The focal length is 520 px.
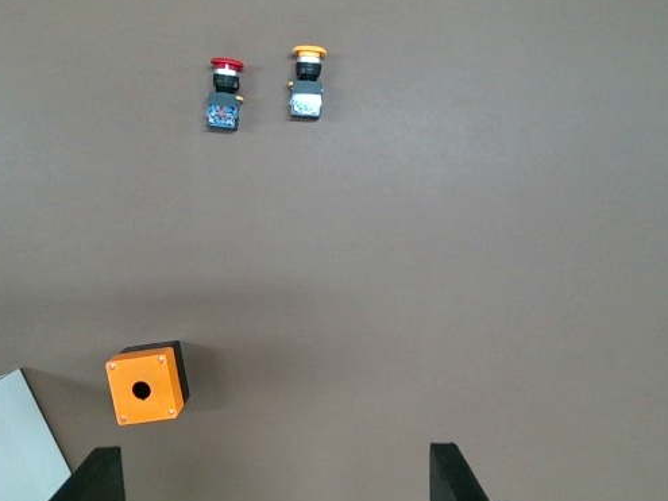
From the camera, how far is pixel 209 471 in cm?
66.8

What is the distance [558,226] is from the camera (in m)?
0.645

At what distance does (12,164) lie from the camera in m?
0.620

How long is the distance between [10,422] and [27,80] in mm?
406

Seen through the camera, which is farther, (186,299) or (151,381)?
(186,299)

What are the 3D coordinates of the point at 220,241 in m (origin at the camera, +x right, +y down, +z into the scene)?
(-0.139, -0.011, 0.637)

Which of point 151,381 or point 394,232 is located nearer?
point 151,381

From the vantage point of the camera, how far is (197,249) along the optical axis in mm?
637

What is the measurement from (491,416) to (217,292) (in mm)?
382

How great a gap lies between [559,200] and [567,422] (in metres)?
0.282

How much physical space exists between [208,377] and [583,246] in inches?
19.41

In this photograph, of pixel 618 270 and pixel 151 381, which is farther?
pixel 618 270

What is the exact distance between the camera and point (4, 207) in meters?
0.625

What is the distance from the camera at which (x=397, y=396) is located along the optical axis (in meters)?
0.663

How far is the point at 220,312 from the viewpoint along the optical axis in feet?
2.119

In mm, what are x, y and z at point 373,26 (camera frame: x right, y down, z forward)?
(45, -261, 616)

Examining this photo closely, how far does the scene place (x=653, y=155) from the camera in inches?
25.19

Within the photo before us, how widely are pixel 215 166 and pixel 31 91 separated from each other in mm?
238

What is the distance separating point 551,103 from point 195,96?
42.2cm

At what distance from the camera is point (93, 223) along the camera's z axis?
631 millimetres

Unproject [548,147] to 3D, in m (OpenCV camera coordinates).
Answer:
(0.256, -0.122, 0.636)
